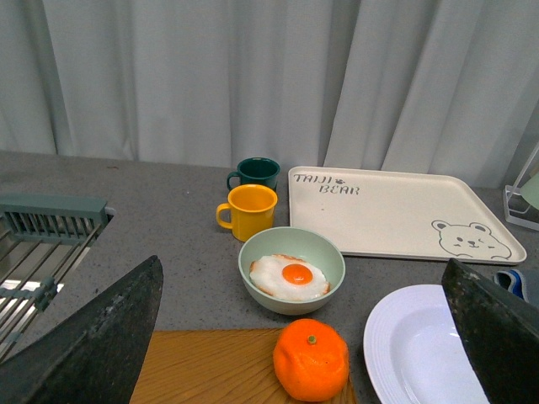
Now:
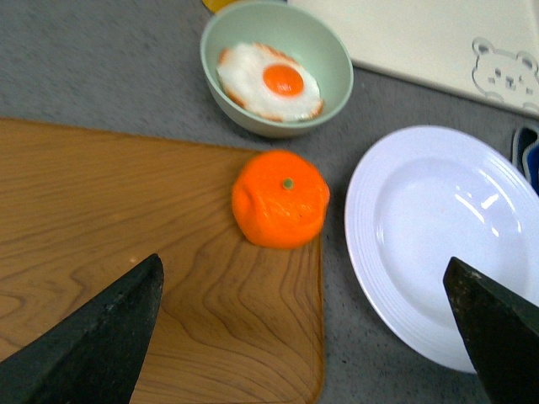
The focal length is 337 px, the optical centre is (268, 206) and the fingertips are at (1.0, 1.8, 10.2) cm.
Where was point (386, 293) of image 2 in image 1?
out of view
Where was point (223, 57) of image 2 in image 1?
[253, 267]
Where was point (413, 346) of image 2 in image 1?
out of view
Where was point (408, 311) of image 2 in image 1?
out of view
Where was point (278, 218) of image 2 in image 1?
[310, 368]
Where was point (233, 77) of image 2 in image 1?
[262, 278]
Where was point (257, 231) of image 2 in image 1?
[296, 382]
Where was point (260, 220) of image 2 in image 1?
[297, 370]
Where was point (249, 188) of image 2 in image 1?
[285, 348]
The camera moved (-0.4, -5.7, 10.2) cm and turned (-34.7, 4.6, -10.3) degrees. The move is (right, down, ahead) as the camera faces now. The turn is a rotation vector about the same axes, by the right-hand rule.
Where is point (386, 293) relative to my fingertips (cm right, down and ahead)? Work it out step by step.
Match in image 1: out of view, so can't triangulate
Depth by eye ≈ 26.3 cm
Right of the camera = (x - centre x) × depth / focal length = (386 - 268) × 26.3 / 337 = 9.2 cm
Down from the camera = (y - centre y) × depth / focal length = (293 - 206) × 26.3 / 337 = 6.8 cm
From the fingertips = (right, down, depth) - fingertips = (9.2, 6.8, 26.3) - (1.0, 1.8, 10.2) = (8.2, 5.0, 16.1) cm
Would the fingertips close on that exact spot? no
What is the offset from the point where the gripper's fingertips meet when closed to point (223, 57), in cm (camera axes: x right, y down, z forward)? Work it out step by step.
Match in image 1: (253, 267)
Lens distortion: small
Without the rotation = (253, 267) rotated by (34.7, -4.6, 10.3) degrees = (231, 47)
Parallax in y = 47 - 57 = -10 px
Pixels from centre = 47 - 206 = -159 px
Depth = (focal length × move down - pixels from centre × move ahead) / parallax = (337 × (-5.7) - (-159) × 10.2) / (-10) = (-1920.9 - (-1621.8)) / (-10) = -299.1 / (-10) = 29.9 cm
Right of the camera ≈ -4.1 cm
Down from the camera ≈ -13.4 cm
From the fingertips = (right, down, depth) - fingertips = (-4.1, -13.4, 29.9) - (1.0, 1.8, 10.2) = (-5.1, -15.2, 19.7) cm
Would the fingertips close on that exact spot? no
